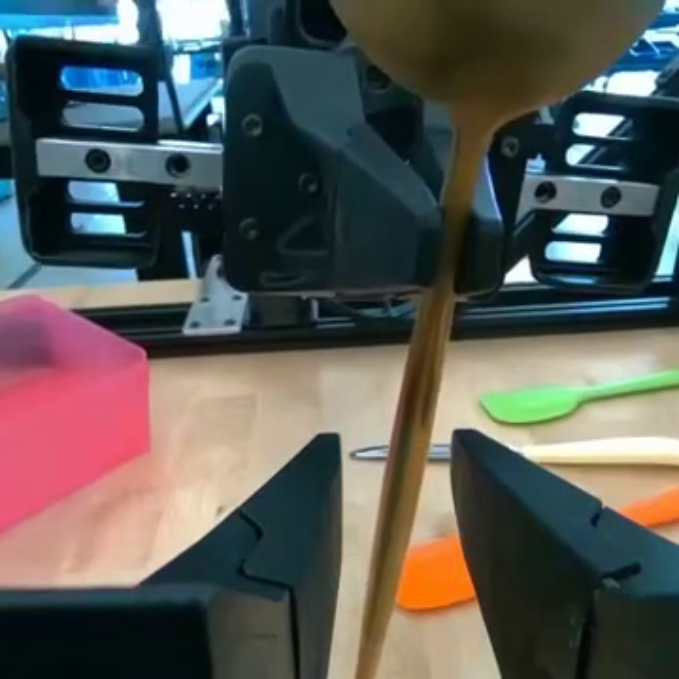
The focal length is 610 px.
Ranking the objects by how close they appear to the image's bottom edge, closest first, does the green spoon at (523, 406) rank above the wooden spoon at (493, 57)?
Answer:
yes
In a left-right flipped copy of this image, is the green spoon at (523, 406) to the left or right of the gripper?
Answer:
left
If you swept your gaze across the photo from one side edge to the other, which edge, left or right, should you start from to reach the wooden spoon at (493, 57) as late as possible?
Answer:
left
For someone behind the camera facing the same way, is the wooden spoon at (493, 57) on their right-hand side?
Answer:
yes
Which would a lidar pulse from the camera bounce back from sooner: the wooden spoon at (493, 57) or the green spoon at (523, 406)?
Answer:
the wooden spoon
